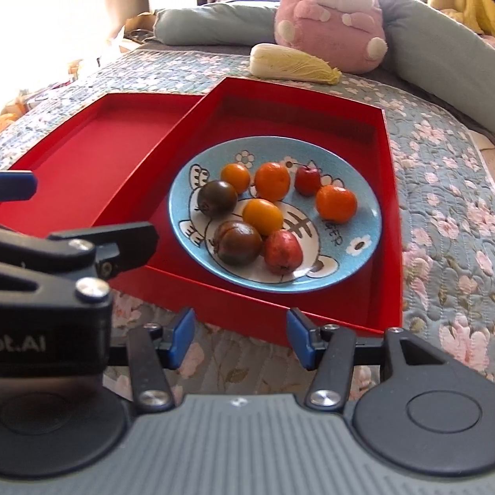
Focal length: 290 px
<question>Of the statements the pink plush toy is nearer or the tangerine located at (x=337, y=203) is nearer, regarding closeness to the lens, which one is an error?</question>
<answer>the pink plush toy is nearer</answer>
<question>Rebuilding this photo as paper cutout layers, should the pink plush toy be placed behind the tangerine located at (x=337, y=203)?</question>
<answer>yes</answer>
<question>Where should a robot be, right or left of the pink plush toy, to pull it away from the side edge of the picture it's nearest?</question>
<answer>left</answer>
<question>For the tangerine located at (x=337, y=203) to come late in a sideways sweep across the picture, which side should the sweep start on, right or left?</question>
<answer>left</answer>
